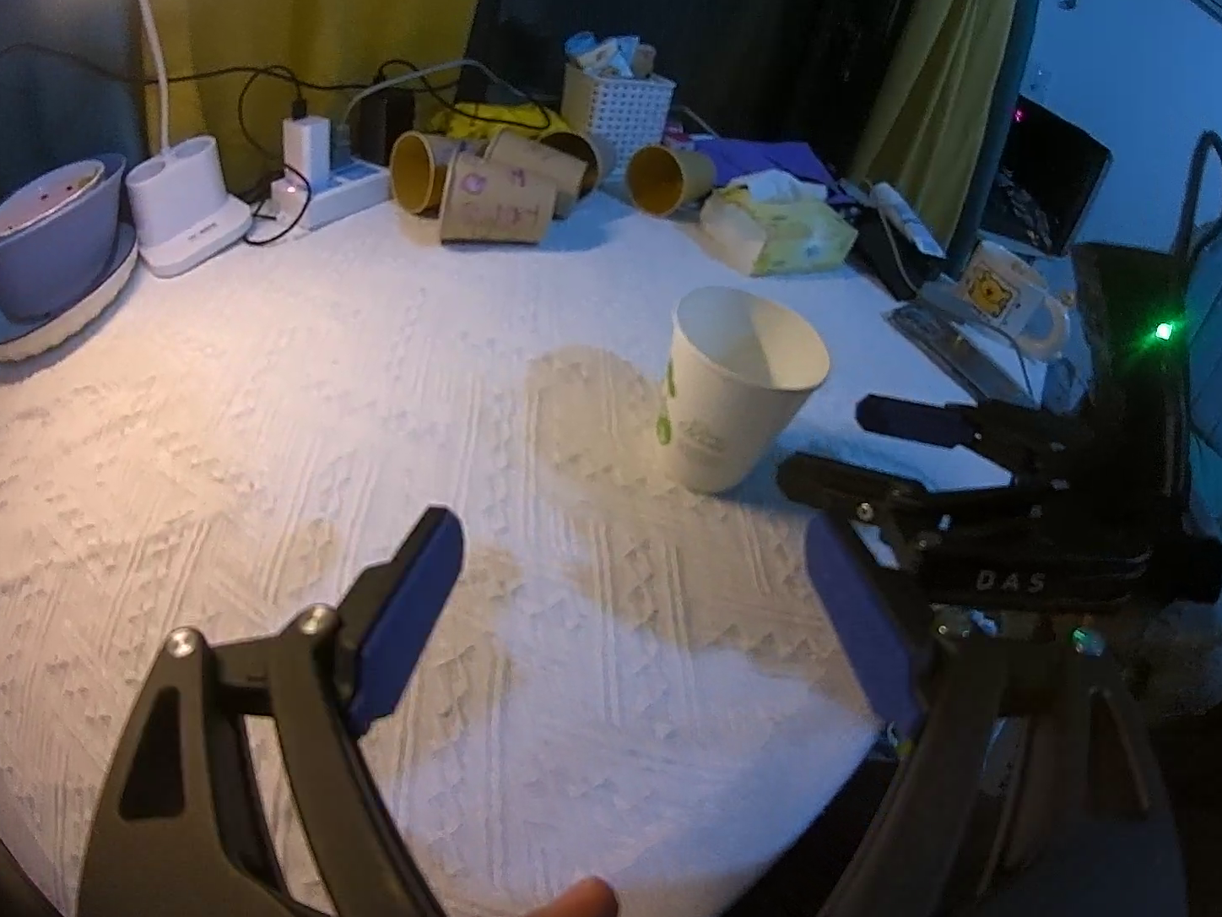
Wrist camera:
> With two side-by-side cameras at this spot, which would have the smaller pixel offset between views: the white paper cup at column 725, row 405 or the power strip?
the power strip
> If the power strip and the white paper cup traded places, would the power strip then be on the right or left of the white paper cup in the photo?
right
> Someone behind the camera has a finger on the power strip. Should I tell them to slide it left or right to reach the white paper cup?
right
